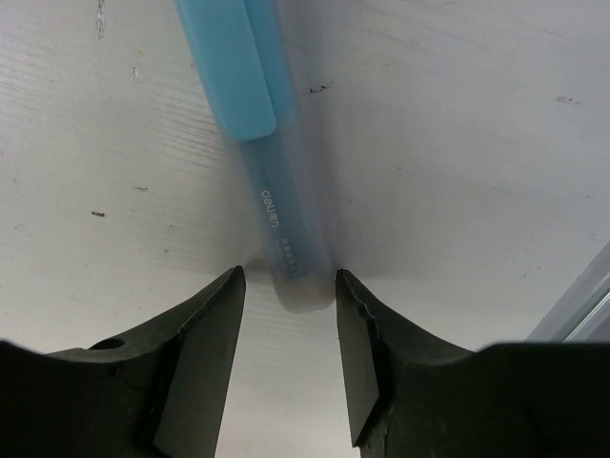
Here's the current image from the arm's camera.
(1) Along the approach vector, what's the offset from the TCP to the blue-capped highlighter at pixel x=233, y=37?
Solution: 14 mm.
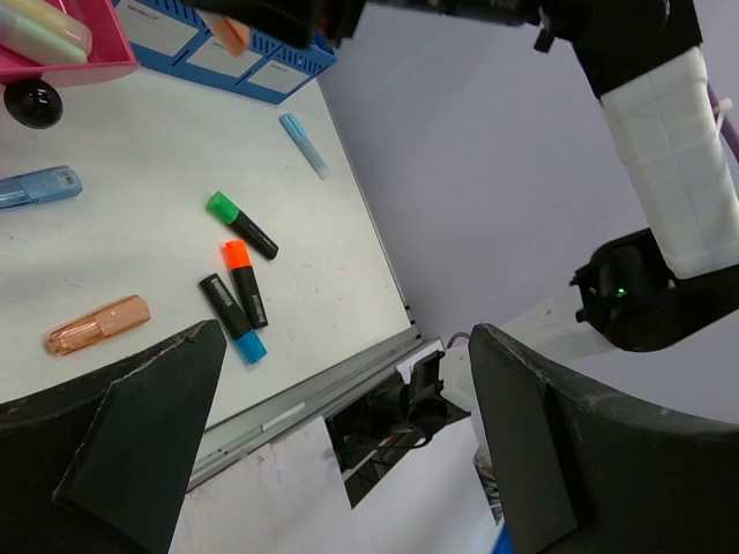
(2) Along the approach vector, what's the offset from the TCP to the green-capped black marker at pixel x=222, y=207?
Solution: 317 mm.
